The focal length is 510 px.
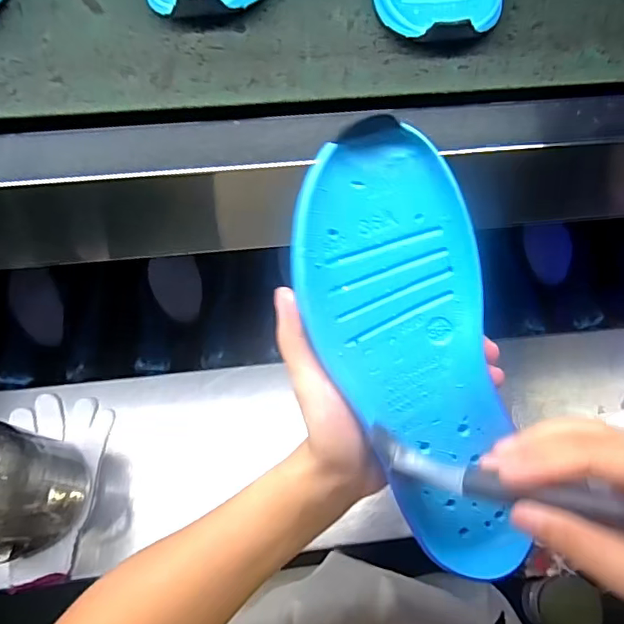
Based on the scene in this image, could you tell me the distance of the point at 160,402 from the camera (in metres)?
0.70

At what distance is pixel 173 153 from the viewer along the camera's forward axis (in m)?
0.34

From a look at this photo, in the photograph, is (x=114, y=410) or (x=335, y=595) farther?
(x=114, y=410)

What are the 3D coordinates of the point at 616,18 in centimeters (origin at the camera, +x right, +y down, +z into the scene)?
(23.8, -22.9, 36.1)

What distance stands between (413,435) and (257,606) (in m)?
0.29

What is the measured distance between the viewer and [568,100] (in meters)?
0.33

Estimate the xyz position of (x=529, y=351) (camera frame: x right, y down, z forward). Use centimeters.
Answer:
(31.8, 5.8, 69.4)

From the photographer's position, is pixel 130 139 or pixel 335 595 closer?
pixel 130 139

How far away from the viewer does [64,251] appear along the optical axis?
2.190 ft

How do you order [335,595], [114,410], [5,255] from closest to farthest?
[335,595], [5,255], [114,410]

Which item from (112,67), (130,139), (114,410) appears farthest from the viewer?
(114,410)

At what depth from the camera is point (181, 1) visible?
35.1 cm

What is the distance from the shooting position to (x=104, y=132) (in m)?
0.35

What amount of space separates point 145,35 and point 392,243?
0.875 ft

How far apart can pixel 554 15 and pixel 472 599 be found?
21.38 inches

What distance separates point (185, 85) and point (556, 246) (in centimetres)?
60.7

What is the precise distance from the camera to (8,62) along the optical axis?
392 mm

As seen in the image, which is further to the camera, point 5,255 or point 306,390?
point 5,255

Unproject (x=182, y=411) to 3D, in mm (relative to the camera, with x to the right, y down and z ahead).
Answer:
(-159, 129, 700)

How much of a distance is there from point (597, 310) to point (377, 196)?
65.8 cm

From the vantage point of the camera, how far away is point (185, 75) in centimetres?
37.3

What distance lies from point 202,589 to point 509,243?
0.62m

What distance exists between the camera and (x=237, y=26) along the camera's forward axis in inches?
15.31
